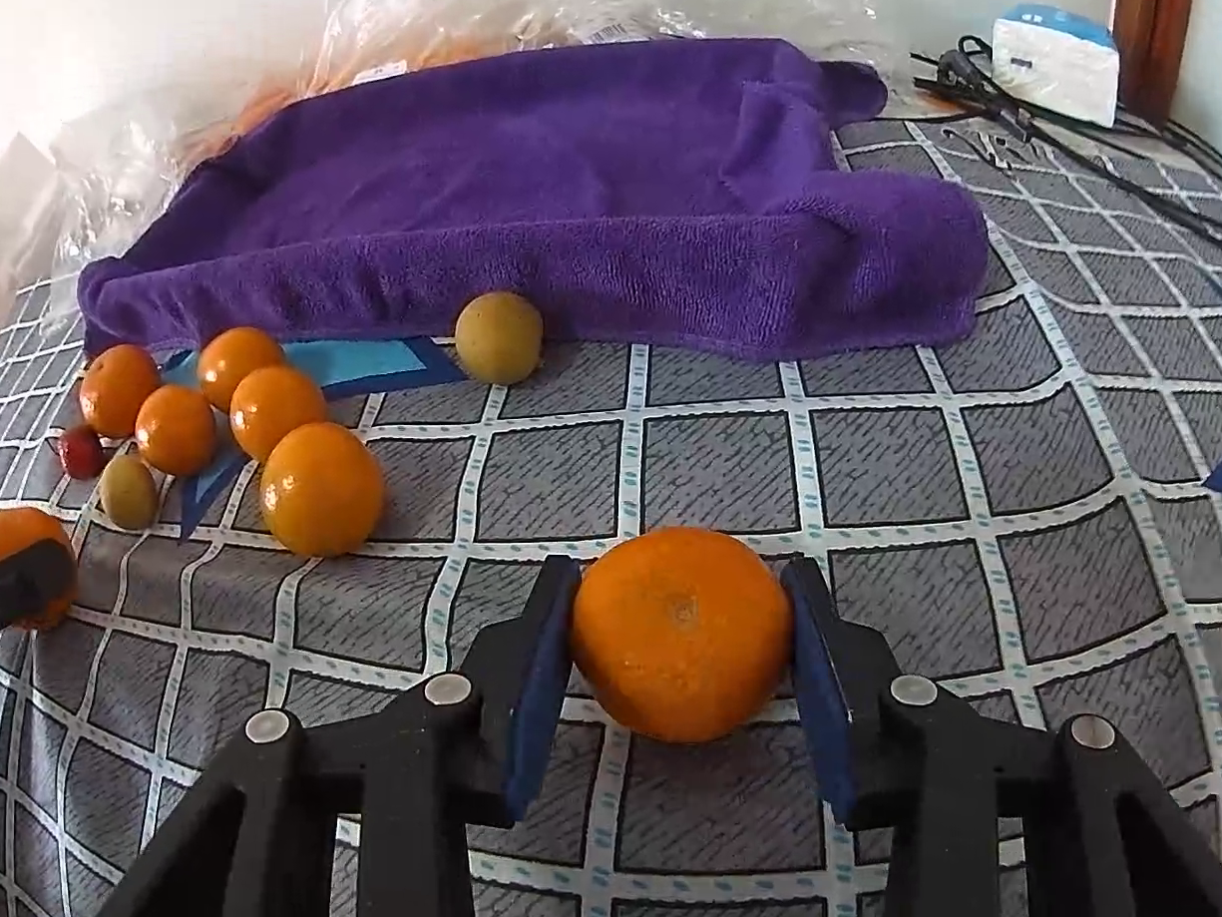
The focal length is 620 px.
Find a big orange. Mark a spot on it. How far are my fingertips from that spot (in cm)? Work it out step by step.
Where the fingertips would meet: at (685, 587), depth ≈ 12.9 cm
Big orange: at (681, 618), depth ≈ 9.3 cm
Forward = object depth - fingertip depth = 9.3 - 12.9 = -3.6 cm
Right of the fingertips ≈ -0.1 cm
Down from the fingertips ≈ -0.5 cm
Straight-line distance = √(forward² + right² + down²) = √((-3.6)² + (-0.1)² + (-0.5)²) = 3.6 cm
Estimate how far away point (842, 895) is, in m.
0.081
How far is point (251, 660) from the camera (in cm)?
11.8
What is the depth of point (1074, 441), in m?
0.140
